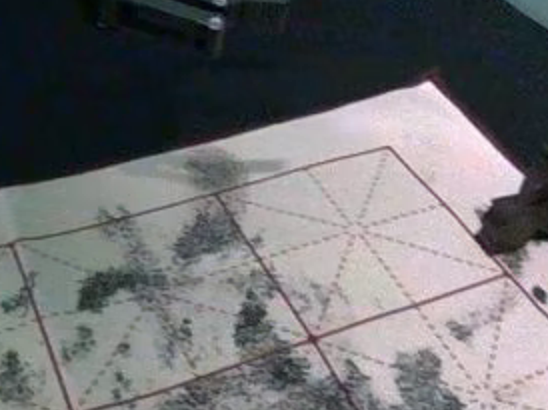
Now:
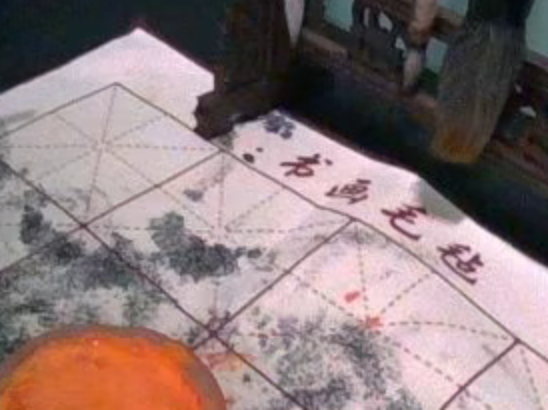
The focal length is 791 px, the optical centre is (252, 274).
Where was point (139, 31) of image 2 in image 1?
[428, 84]
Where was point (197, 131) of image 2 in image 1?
[478, 238]
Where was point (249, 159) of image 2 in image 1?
[540, 296]
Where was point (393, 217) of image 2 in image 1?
out of view
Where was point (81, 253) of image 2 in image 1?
[302, 378]
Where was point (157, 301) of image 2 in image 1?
out of view
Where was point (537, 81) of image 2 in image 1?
out of view
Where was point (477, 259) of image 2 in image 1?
out of view
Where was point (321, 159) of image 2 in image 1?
out of view
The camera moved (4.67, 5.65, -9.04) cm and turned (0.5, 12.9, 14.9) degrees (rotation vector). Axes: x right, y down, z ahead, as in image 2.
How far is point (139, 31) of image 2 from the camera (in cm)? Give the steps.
Match in image 1: (428, 84)
Lens distortion: small
With the camera's turn undone = (428, 84) rotated by (-0.5, -12.9, -14.9) degrees = (196, 79)
Shift in x = 196 - 139 = 57 px
Pixels from centre = 196 - 252 = -56 px
Depth = (focal length * move right - pixels from centre * move ahead) / shift = (791 * 4.67 - (-56) * (-9.04)) / 57 = (3693.97 - 506.24) / 57 = 3187.73 / 57 = 55.9 cm
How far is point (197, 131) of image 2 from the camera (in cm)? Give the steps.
Match in image 1: (478, 238)
Lens distortion: small
With the camera's turn undone = (478, 238) rotated by (-0.5, -12.9, -14.9) degrees = (281, 214)
Shift in x = 281 - 197 = 84 px
Pixels from centre = 281 - 252 = 29 px
Depth = (focal length * move right - pixels from centre * move ahead) / shift = (791 * 4.67 - 29 * (-9.04)) / 84 = (3693.97 - (-262.16)) / 84 = 3956.13 / 84 = 47.1 cm
